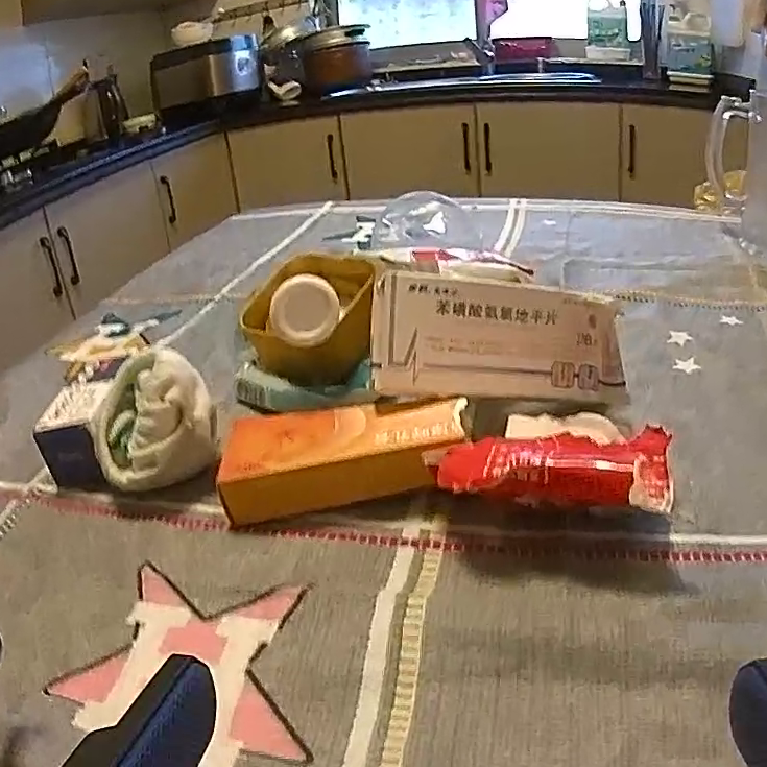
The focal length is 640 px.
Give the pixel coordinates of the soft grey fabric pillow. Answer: No soft grey fabric pillow in view, so I can't say.
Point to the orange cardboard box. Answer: <334, 459>
